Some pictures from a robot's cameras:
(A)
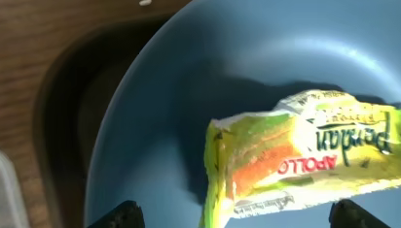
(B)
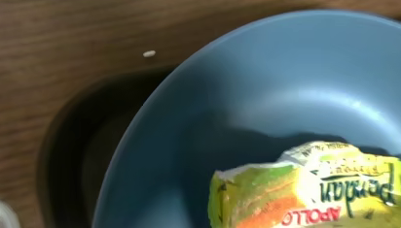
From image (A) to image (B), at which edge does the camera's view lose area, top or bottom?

Bottom

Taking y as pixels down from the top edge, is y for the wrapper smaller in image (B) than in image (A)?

No

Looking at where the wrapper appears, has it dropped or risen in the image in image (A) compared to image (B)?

Risen

